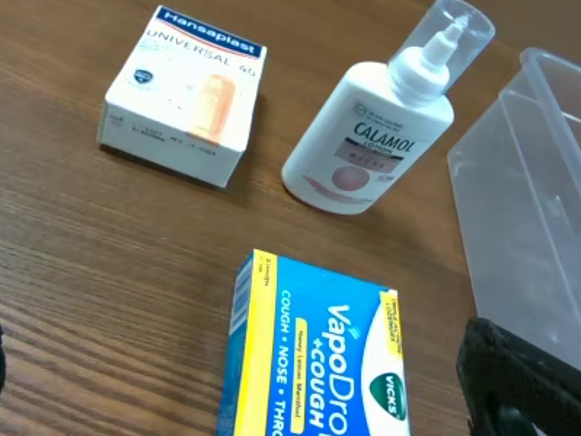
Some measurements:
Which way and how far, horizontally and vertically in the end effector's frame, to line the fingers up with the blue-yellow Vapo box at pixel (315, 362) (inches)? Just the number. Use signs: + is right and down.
(1.4, 3.5)
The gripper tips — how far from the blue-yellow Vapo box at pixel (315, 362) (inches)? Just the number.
4.8
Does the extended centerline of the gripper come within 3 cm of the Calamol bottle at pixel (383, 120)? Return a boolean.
False
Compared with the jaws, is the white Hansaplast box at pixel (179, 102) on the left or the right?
left
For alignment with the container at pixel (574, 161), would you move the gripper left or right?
right
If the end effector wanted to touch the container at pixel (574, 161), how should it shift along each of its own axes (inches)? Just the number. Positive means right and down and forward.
(7.1, 1.2, 6.1)
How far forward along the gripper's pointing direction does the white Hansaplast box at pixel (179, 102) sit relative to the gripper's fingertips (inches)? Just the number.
7.2
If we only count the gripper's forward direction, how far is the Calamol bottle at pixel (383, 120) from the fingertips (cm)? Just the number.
15.7
